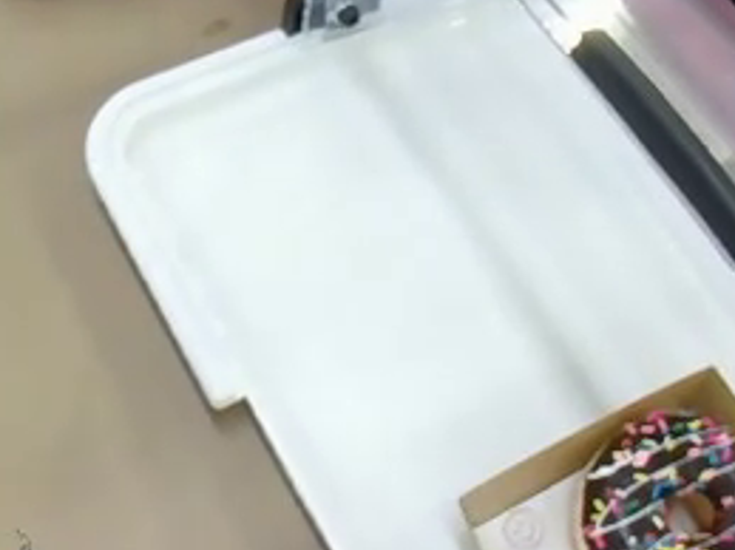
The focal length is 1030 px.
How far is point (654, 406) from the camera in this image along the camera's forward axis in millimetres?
444

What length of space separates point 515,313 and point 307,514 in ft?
0.462

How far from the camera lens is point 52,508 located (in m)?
0.432

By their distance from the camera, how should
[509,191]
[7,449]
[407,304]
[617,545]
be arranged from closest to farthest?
[617,545] < [7,449] < [407,304] < [509,191]

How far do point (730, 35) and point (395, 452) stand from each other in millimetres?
228

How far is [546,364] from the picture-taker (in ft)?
1.585

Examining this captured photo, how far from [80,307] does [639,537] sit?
27.8 centimetres

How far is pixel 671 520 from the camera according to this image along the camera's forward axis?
414 mm

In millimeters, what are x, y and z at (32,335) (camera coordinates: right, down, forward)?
(-159, 29, 471)

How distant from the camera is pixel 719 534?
0.412m

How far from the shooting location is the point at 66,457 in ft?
1.456

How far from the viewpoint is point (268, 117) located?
1.750 feet

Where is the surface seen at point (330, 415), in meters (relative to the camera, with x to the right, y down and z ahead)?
(-0.016, 0.063, 0.460)

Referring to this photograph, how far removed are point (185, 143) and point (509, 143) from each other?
6.74 inches

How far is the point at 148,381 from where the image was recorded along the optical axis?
46.6cm

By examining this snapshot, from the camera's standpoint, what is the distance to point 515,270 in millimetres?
507

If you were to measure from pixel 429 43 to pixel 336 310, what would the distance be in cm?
17.9

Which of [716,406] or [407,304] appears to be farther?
[407,304]

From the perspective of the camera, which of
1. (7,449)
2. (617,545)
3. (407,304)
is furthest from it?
(407,304)

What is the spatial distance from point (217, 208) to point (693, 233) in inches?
9.82

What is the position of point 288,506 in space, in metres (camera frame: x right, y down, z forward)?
(-0.034, 0.102, 0.444)

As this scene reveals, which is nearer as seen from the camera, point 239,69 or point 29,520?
point 29,520

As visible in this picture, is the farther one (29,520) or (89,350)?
(89,350)
